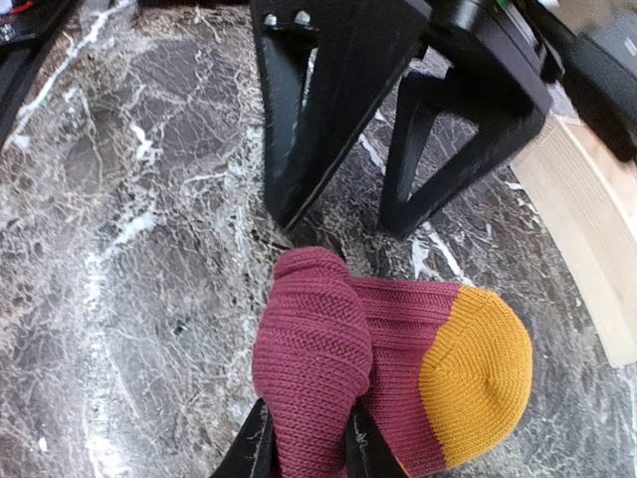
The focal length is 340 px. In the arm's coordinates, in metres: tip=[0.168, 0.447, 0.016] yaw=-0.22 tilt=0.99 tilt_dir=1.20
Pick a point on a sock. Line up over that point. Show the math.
Sock: pixel (313, 349)
Where the gripper would land: (310, 412)
Offset right in the picture: about -0.004 m
Offset up in the picture: about 0.015 m
Picture right, in the arm's axes = (cos(yaw), sin(yaw)) = (cos(-0.22), sin(-0.22)) = (0.976, -0.218)
Picture up, in the arm's axes = (-sin(yaw), cos(yaw)) = (0.218, 0.976)
Move = offset right * picture right + offset up * picture up = -0.004 * (0.976, -0.218) + 0.015 * (0.218, 0.976) = (-0.001, 0.016) m
New position = tip + move = (0.168, 0.447) + (-0.001, 0.016) = (0.167, 0.463) m
Distance to move = sqrt((-0.001)^2 + 0.016^2) = 0.016 m
Lined up to begin with (within 0.02 m)? 0.016 < 0.02, so yes
